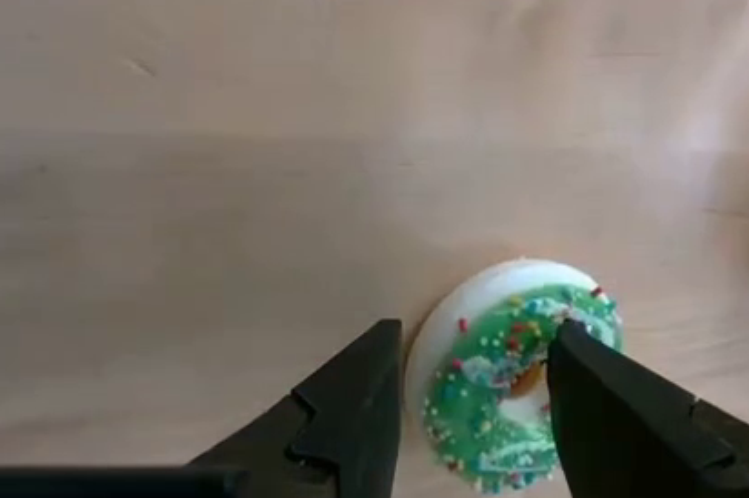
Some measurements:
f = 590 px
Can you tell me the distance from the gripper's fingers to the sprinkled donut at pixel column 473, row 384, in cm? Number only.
0.8
